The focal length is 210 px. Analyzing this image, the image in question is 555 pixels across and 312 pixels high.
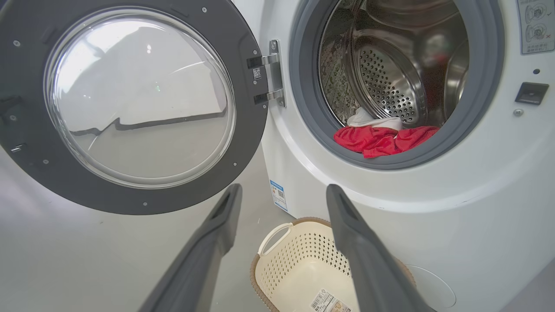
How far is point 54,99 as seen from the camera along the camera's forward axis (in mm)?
310

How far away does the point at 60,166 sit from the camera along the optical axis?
13.36 inches

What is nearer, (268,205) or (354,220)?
(354,220)

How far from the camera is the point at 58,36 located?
0.281 m

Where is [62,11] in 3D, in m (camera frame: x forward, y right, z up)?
(0.272, -0.292, 0.221)

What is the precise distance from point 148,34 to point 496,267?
634mm

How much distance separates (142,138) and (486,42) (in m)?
0.509

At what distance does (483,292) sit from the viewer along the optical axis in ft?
1.074

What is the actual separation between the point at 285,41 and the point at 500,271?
20.57 inches

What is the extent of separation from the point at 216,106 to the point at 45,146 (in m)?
0.280

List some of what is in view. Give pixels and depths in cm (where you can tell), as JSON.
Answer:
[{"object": "steel drum", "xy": [390, 82], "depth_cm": 62.9}, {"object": "grey rubber ring", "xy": [312, 121]}]

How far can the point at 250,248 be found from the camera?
664 millimetres

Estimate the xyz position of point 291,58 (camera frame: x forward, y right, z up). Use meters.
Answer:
(0.425, 0.030, 0.230)

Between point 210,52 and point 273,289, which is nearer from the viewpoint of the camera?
point 210,52

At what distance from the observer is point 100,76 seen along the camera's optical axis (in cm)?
32.6

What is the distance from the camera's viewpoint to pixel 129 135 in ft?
1.240

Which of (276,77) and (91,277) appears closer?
(276,77)

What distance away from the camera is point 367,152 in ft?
1.289
